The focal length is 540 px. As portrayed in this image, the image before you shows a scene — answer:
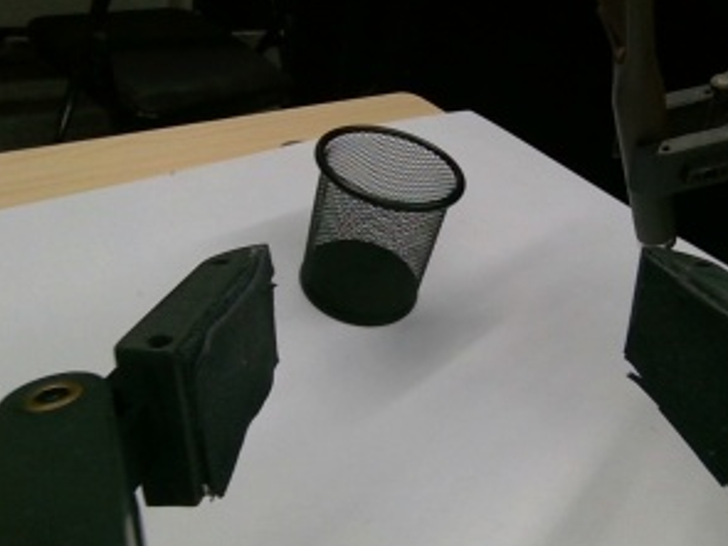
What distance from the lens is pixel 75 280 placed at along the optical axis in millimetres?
334

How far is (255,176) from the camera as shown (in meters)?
0.458

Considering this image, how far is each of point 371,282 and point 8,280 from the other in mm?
207

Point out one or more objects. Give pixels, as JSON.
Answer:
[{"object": "mesh pen cup", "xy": [381, 228]}]

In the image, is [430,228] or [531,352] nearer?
[430,228]

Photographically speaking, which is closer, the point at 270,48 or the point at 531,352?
the point at 531,352

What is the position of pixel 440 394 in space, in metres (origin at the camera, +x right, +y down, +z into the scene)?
(0.047, 0.073, 0.319)

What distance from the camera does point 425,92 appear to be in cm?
151.1

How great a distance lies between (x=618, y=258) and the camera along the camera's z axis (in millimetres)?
479

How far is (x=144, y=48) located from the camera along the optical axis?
1.120 metres

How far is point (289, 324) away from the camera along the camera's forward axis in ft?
1.113

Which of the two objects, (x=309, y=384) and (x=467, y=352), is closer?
(x=309, y=384)

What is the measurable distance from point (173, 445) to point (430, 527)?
215 mm

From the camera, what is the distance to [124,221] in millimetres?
383

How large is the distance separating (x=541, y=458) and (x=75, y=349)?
0.262 metres

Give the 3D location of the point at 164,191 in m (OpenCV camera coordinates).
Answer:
(-0.148, -0.061, 0.418)

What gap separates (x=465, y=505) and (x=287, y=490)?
0.090m

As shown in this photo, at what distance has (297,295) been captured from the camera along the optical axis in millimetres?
361
